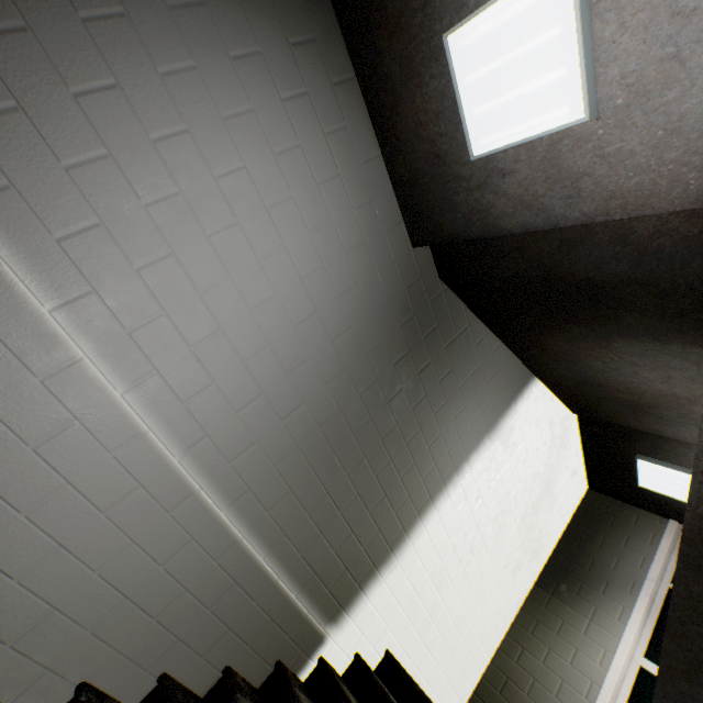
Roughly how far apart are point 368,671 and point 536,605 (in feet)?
9.04

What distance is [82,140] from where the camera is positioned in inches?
50.9

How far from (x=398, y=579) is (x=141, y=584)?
1.86 meters

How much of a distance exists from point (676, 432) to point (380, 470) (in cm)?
304

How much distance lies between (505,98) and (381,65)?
2.38ft

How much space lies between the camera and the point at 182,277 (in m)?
1.55

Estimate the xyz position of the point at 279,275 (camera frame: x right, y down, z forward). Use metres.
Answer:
(-0.37, -0.39, 1.82)

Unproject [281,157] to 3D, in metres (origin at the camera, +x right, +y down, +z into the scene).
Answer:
(-0.35, -0.96, 1.74)

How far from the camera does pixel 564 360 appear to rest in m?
2.95

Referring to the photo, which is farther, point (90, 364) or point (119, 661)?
point (119, 661)

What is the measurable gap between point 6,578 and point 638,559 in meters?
5.61

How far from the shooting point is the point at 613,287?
1.82 m

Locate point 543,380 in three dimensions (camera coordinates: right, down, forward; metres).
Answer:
(1.98, 0.30, 3.64)

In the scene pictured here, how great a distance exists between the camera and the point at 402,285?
234 cm

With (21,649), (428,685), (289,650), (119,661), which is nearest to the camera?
(21,649)

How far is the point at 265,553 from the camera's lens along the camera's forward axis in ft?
6.51

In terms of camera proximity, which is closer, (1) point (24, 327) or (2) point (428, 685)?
(1) point (24, 327)

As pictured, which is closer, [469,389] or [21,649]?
[21,649]

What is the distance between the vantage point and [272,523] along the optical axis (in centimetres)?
199

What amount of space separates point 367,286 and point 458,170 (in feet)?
2.57

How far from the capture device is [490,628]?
3766 mm

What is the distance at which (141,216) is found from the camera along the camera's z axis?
143cm

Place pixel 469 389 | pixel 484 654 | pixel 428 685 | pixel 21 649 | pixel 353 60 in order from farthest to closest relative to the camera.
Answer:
pixel 484 654
pixel 428 685
pixel 469 389
pixel 353 60
pixel 21 649
